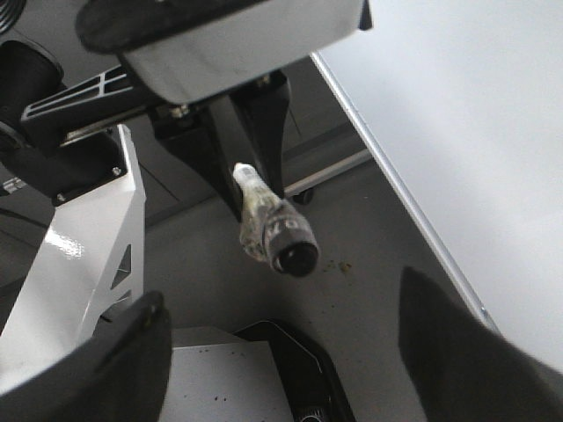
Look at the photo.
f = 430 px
Depth of the spot at (176, 313) from the viewer?
Answer: approx. 127cm
How far is the spot at (301, 229) from me, looking through this camera?
Answer: approx. 17cm
Can you see whether the spot at (109, 227) or the spot at (215, 289) is farther from the camera?
Answer: the spot at (215, 289)
How far into the scene is the spot at (374, 204), counting from the camera?
Answer: approx. 124cm
Estimate how far from the lens the spot at (354, 256) is.
Answer: approx. 118cm
I'd like the distance from the camera to the spot at (58, 402).
Answer: approx. 7cm
